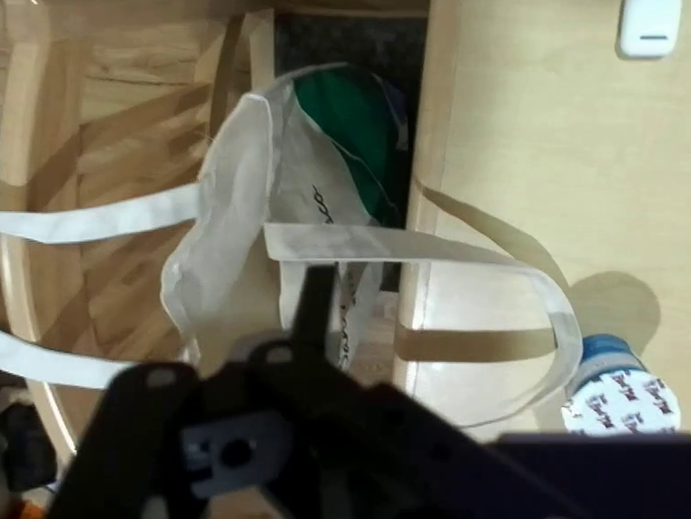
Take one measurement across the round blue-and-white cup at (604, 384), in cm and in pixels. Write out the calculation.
True size ≈ 8.3 cm
Endpoints: (569, 384), (666, 384)
Size in pixels = 666 - 569 = 97 px
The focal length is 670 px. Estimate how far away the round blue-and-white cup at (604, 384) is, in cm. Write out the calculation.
Depth = focal length · true size / size in pixels = 670 · 8.3 / 97 = 57.3 cm
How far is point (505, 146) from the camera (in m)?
0.57
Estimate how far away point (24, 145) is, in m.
0.51
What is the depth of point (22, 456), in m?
1.50
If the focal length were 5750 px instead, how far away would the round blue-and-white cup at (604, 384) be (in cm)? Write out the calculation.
Depth = focal length · true size / size in pixels = 5750 · 8.3 / 97 = 492.0 cm
